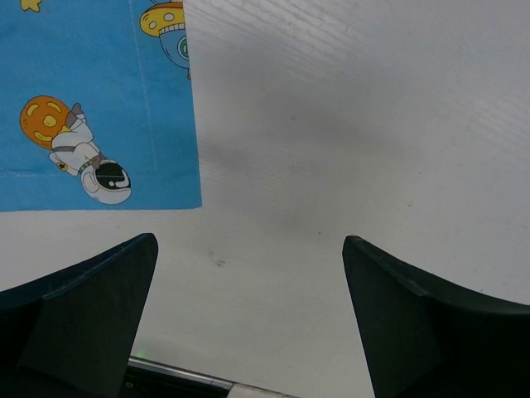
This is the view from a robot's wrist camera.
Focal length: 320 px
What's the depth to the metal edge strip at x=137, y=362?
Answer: 32.1 cm
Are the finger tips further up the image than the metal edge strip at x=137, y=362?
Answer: yes
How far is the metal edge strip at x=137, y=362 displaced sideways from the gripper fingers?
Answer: 11.9 cm to the left
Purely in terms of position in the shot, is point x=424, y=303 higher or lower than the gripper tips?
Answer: lower
